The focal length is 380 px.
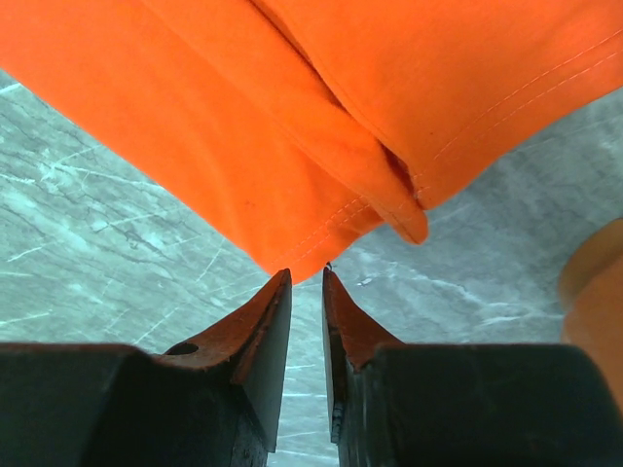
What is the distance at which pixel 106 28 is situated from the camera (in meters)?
0.142

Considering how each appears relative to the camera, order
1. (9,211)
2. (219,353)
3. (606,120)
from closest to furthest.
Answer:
1. (219,353)
2. (606,120)
3. (9,211)

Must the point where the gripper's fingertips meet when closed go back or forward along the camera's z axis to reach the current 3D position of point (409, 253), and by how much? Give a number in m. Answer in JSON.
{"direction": "forward", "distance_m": 0.059}

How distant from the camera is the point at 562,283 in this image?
21.0cm

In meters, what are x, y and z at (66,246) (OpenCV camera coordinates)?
(-0.147, 0.009, 0.221)

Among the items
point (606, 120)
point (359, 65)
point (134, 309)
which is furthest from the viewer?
point (134, 309)

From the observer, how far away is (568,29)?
125mm

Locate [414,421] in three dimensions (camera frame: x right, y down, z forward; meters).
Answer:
(0.007, 0.015, 0.030)

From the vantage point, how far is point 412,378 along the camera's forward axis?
0.106 feet

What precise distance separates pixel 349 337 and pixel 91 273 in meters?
0.212

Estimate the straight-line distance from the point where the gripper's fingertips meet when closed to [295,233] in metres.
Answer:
0.032

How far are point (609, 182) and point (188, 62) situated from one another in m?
0.190

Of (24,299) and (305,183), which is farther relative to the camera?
(24,299)

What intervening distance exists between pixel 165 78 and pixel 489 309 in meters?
0.216

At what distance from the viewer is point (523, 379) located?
0.105 ft

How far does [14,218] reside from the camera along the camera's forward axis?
20.8 centimetres

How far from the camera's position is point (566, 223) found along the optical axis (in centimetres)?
18.8

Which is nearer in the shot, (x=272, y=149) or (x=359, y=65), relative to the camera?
(x=359, y=65)

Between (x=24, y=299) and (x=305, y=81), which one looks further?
(x=24, y=299)

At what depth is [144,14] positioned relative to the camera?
0.455ft

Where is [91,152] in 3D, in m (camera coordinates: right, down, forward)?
(-0.107, -0.037, 0.178)

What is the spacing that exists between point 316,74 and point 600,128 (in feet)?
0.390

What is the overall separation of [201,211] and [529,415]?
0.565 ft

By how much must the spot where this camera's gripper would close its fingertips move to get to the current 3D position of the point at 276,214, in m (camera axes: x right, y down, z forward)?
(-0.014, -0.026, 0.027)

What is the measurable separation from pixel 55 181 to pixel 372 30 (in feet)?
0.552

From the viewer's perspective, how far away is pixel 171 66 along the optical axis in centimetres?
15.1

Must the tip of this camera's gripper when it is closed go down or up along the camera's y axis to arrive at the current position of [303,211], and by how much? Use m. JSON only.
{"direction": "up", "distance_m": 0.027}
